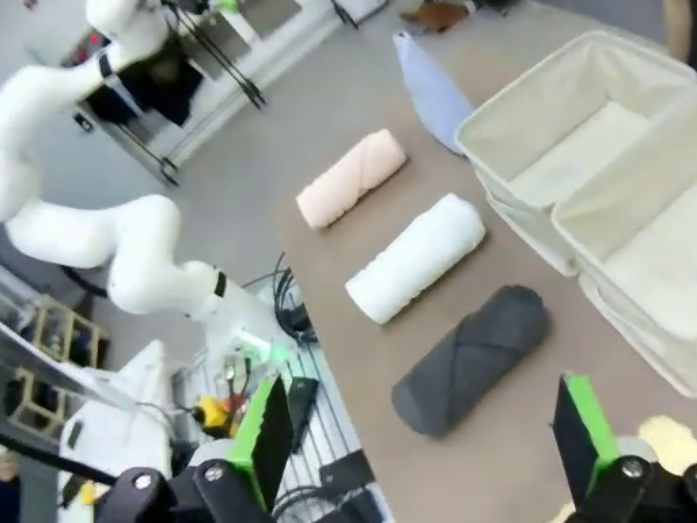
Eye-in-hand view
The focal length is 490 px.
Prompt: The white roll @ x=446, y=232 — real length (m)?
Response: around 0.210 metres

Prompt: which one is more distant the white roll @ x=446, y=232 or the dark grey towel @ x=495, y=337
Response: Farther: the white roll

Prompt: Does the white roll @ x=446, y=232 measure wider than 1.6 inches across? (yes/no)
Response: Yes.

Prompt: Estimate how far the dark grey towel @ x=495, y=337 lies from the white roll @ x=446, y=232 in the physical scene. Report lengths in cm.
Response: 18.5 centimetres or so.

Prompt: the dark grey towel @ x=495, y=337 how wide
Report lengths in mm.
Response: Around 78 millimetres across.

